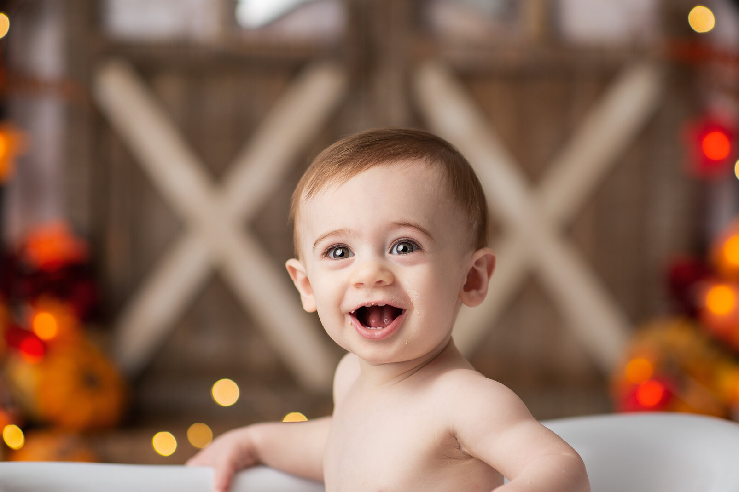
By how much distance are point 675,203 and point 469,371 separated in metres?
2.02

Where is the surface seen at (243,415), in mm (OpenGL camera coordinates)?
(-374, -508, -2834)

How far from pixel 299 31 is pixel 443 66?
449 millimetres

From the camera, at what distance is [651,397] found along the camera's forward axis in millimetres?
2300

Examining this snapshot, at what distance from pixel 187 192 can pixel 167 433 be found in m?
0.73

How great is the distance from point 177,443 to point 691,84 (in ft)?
5.97

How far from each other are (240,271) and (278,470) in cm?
171

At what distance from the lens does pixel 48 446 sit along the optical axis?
2.32m

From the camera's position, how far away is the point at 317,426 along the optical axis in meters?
1.22

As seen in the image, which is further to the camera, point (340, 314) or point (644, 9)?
point (644, 9)

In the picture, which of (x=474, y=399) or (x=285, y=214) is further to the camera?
(x=285, y=214)

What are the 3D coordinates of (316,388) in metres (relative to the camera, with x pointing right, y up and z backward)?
(-0.16, -0.43, -2.86)

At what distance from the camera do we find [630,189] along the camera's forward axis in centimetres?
287

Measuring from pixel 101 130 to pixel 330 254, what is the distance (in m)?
2.10

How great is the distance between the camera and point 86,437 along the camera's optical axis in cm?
257

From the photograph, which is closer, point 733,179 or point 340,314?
point 340,314

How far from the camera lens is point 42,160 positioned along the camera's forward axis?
2.95 m

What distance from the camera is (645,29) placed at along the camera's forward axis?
2841 millimetres

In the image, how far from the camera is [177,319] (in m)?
2.91

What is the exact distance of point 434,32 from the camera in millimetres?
2871

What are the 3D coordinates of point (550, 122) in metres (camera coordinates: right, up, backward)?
(0.55, 0.38, -2.87)
